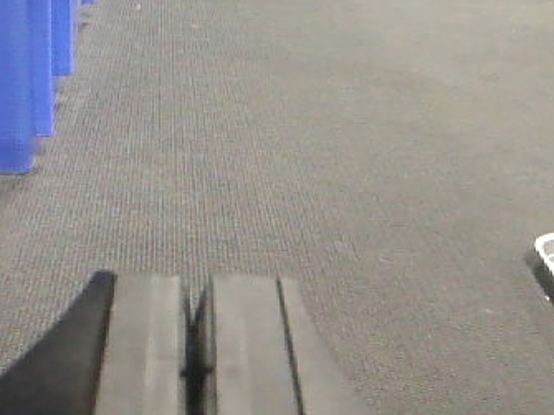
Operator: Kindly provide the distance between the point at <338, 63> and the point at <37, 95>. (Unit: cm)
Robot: 31.4 centimetres
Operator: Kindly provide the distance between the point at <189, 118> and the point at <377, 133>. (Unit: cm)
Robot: 12.8 centimetres
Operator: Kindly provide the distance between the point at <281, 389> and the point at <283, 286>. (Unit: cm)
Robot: 2.3 centimetres
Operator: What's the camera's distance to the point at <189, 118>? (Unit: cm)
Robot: 55.1 centimetres
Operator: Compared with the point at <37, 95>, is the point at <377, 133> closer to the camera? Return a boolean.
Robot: False
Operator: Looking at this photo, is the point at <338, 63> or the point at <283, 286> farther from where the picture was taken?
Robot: The point at <338, 63>
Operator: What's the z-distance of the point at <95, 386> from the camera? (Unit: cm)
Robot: 9.1 centimetres
